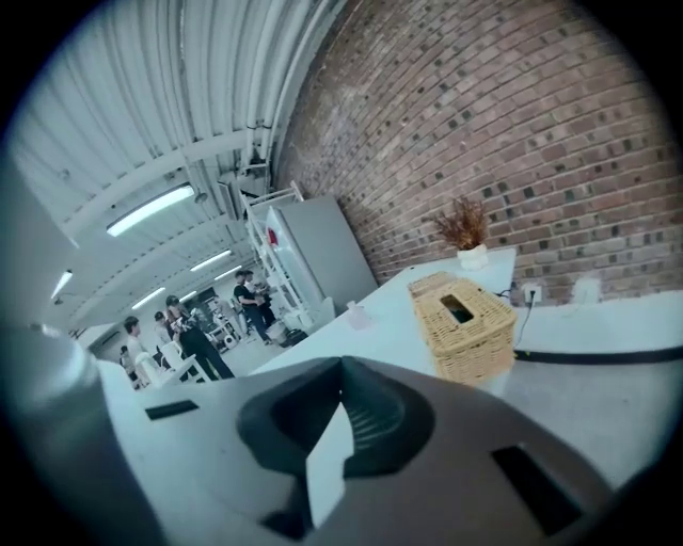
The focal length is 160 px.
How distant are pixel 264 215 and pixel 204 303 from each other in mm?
4157

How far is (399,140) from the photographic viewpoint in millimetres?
729

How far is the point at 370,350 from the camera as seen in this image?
16.36 inches

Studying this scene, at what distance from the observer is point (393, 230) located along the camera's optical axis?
1101 millimetres

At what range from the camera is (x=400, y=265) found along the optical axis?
3.902 feet

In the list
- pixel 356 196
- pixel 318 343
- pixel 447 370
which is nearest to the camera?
pixel 447 370

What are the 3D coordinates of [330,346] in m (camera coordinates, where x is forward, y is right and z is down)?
(0.537, -0.044, 0.248)

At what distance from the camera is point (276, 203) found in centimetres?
165.5

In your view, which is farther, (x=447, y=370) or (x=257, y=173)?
(x=257, y=173)

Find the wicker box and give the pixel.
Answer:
(462,320)

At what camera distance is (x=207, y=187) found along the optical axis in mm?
1885

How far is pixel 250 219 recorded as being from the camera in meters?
1.653

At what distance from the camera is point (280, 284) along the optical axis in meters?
2.365

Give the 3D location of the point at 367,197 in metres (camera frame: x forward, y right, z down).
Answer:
(1.128, 0.185, -0.580)

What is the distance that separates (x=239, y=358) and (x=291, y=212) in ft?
11.443

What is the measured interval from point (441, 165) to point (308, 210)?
92.7cm

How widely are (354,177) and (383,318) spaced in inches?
41.94

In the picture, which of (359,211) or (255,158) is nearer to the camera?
(359,211)
